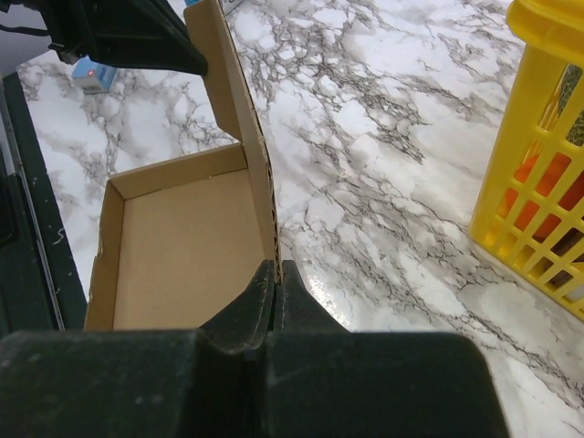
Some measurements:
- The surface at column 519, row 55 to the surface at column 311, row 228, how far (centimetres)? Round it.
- 35 centimetres
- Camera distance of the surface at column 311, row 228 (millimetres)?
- 369 millimetres
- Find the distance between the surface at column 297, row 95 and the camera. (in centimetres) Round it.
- 46 centimetres
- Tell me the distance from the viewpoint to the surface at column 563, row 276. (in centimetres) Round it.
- 27 centimetres
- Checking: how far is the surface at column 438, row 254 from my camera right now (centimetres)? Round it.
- 34 centimetres
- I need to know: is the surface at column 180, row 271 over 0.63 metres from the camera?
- no
